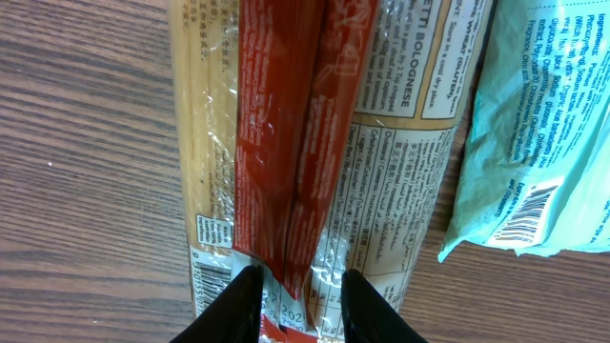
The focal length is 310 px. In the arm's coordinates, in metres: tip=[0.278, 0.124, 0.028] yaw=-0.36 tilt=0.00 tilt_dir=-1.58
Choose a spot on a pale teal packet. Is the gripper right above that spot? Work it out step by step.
Pale teal packet: pixel (532, 208)
Going straight down, the gripper lands at: (301, 283)
Error right in the picture ≈ 0.073 m
Error up in the picture ≈ 0.019 m
Picture right, in the arm's axes = (cos(yaw), sin(yaw)) = (cos(-0.36), sin(-0.36)) = (0.936, -0.352)
Picture up, in the arm's axes = (-sin(yaw), cos(yaw)) = (0.352, 0.936)
Move = error right × picture right + error up × picture up = 0.073 × (0.936, -0.352) + 0.019 × (0.352, 0.936) = (0.075, -0.008) m
Target = tip + move = (0.278, 0.124) + (0.075, -0.008) = (0.353, 0.116) m
Length of the move = √(0.075² + (-0.008)²) = 0.075 m
Lined up (within 0.02 m)? 0.075 ≥ 0.02, so no
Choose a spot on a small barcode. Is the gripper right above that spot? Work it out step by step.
Small barcode: pixel (519, 230)
Going straight down, the gripper lands at: (301, 283)
Error right in the picture ≈ 0.073 m
Error up in the picture ≈ 0.010 m
Picture right, in the arm's axes = (cos(yaw), sin(yaw)) = (cos(-0.36), sin(-0.36)) = (0.936, -0.352)
Picture up, in the arm's axes = (-sin(yaw), cos(yaw)) = (0.352, 0.936)
Move = error right × picture right + error up × picture up = 0.073 × (0.936, -0.352) + 0.010 × (0.352, 0.936) = (0.072, -0.016) m
Target = tip + move = (0.278, 0.124) + (0.072, -0.016) = (0.350, 0.108) m
Length of the move = √(0.072² + (-0.016)²) = 0.074 m
Lined up (within 0.02 m)? 0.074 ≥ 0.02, so no
